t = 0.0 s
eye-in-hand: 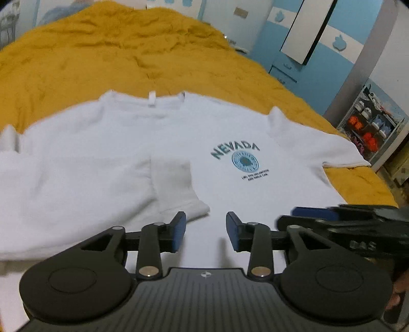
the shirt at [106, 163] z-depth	0.23m.
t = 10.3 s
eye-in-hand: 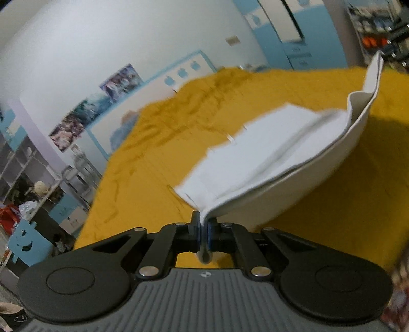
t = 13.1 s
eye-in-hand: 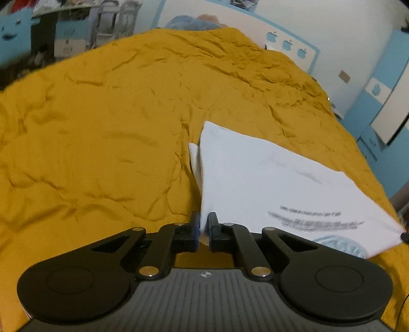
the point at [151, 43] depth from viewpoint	0.72m.
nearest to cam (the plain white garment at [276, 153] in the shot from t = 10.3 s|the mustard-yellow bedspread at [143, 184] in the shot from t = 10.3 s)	The plain white garment.
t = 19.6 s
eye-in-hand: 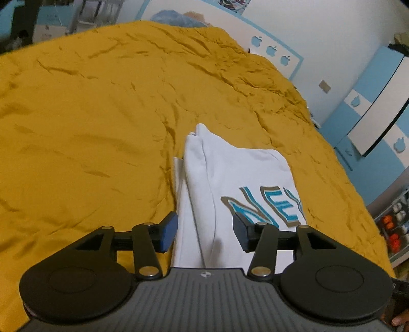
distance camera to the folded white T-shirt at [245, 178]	0.28m.
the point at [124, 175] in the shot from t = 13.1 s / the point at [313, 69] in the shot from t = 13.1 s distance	2.09m.
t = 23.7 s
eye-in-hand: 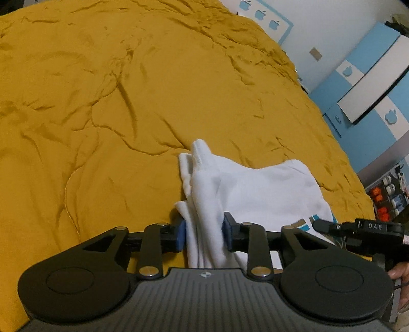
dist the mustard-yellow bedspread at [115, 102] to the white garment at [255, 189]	0.20m.
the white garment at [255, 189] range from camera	0.20m.
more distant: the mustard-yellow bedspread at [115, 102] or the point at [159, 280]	The mustard-yellow bedspread at [115, 102].
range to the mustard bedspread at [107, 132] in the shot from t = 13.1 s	0.31m.
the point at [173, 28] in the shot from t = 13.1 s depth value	0.99m.
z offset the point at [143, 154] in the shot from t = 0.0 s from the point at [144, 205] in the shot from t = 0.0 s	0.06m.
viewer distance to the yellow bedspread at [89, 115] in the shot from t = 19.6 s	0.25m.
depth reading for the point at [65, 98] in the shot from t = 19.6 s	0.25m.
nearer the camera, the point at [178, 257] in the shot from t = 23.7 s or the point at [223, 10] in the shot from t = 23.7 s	The point at [178, 257] in the shot from t = 23.7 s.
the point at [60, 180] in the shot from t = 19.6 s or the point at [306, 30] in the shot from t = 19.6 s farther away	The point at [306, 30] in the shot from t = 19.6 s.
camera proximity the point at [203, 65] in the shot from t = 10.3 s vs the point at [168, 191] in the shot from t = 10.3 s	The point at [168, 191] in the shot from t = 10.3 s.
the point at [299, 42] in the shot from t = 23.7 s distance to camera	1.50m.
